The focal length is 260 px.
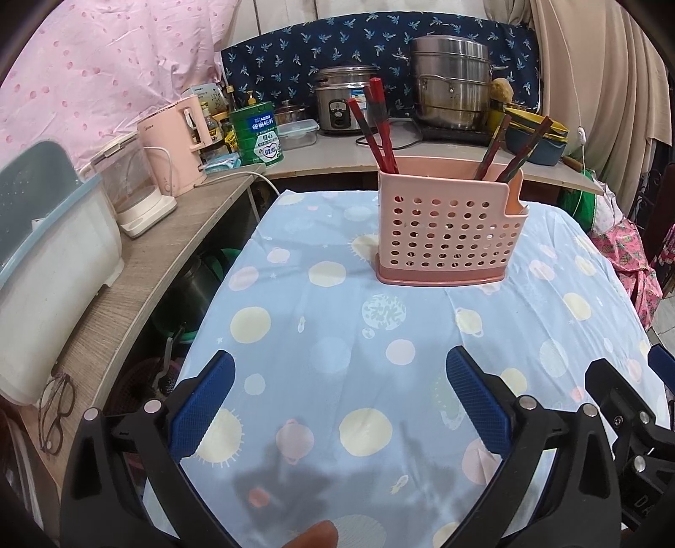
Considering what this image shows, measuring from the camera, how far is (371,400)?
0.722 feet

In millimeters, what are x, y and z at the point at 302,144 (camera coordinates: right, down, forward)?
(-117, -420, 765)

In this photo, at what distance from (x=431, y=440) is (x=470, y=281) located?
0.673 ft

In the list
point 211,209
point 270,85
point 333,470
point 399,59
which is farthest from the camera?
point 270,85

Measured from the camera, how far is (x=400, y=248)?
0.953ft

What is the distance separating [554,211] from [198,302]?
2.859ft

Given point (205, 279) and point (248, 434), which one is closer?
point (248, 434)

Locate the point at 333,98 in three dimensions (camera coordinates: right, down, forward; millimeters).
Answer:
(-16, -582, 724)

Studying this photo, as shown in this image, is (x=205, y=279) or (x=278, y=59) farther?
(x=278, y=59)

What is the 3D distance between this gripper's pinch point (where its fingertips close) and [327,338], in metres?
0.148

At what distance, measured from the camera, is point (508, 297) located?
282mm

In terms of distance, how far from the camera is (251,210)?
0.690m

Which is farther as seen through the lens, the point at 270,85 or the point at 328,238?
the point at 270,85

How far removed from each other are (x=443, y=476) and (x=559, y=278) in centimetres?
32.5

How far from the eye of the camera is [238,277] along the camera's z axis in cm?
35.8

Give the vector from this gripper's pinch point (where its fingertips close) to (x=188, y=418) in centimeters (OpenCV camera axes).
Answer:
(-4.9, 1.2, -6.6)

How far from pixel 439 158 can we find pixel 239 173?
1.585ft

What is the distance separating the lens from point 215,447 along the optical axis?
0.190 meters

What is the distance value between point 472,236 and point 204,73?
1238mm

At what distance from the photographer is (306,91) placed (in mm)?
961

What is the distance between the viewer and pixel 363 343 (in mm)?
266

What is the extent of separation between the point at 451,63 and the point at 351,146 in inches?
16.62

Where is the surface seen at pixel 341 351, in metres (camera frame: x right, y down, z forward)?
(0.003, 0.081, 0.262)

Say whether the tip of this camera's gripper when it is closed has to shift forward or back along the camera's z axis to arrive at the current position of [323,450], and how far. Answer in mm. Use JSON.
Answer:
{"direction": "forward", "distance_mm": 58}

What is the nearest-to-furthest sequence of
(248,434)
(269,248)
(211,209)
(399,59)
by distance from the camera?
(248,434) → (269,248) → (211,209) → (399,59)

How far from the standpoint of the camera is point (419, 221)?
10.21 inches

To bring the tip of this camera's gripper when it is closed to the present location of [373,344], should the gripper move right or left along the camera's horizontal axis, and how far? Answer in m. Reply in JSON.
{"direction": "right", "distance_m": 0.038}
